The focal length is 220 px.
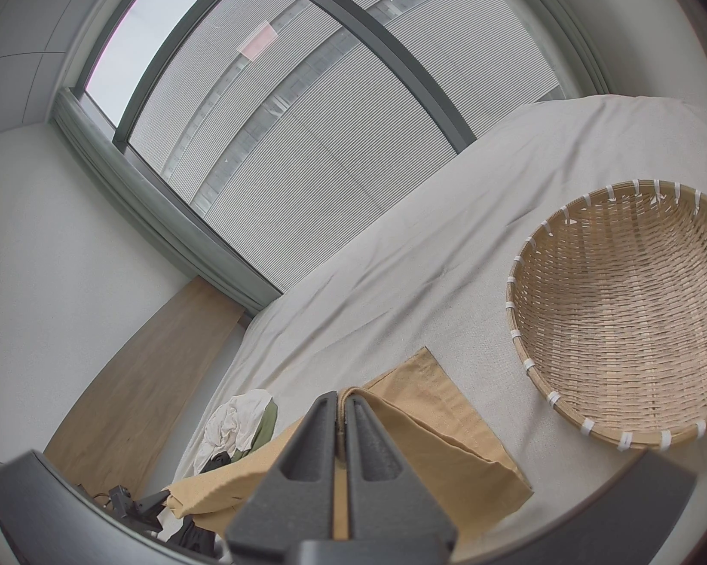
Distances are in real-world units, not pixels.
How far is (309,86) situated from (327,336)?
116.8cm

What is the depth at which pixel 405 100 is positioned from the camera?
0.90 m

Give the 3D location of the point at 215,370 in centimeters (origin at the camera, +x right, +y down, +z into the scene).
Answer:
(-73.0, 47.6, 101.1)

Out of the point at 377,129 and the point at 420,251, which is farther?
the point at 377,129

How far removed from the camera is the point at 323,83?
86.0 centimetres

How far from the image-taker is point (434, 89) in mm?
773

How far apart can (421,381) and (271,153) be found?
48.25 inches

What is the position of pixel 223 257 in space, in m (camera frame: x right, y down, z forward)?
(-0.764, -0.144, 1.179)

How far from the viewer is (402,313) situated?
0.43 metres

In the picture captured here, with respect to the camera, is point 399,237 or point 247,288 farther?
point 247,288

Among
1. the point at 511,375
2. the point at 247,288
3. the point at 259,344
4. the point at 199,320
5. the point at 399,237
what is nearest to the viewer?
the point at 511,375

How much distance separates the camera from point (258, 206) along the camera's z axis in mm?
1166

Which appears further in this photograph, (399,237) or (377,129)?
(377,129)

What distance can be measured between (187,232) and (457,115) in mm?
1536

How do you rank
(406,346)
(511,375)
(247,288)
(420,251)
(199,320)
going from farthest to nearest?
(247,288) → (199,320) → (420,251) → (406,346) → (511,375)

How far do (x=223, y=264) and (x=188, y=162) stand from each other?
2.235ft

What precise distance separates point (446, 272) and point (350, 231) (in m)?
0.86

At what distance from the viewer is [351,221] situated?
1188mm

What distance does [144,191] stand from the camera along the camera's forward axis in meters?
0.91

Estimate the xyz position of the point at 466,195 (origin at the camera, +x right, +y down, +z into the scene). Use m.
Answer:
(0.321, -0.243, 0.567)

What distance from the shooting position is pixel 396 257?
0.62 meters

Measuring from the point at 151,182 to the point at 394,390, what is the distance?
1663 mm

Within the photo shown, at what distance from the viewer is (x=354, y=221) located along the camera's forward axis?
1187 mm
